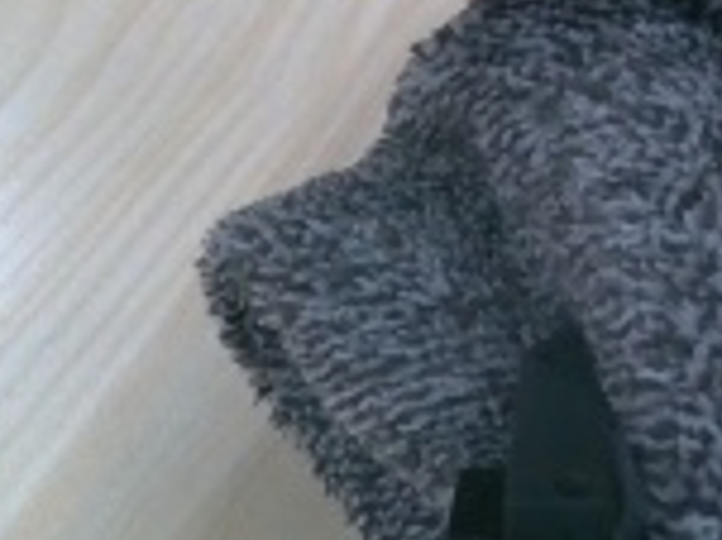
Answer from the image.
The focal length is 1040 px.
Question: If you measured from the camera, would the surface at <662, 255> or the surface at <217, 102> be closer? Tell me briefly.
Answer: Should be the surface at <662, 255>.

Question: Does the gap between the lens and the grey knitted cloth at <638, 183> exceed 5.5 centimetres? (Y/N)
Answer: Y

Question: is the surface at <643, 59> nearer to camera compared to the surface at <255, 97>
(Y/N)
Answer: Y

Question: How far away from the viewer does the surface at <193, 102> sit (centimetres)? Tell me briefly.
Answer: Roughly 23.5 centimetres from the viewpoint.

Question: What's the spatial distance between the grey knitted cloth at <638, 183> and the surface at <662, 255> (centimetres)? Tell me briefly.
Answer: ~0.7 centimetres

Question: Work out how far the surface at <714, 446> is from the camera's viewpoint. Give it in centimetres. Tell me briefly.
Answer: 7.7 centimetres.

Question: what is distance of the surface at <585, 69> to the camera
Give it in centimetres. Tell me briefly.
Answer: Looks like 9.1 centimetres.

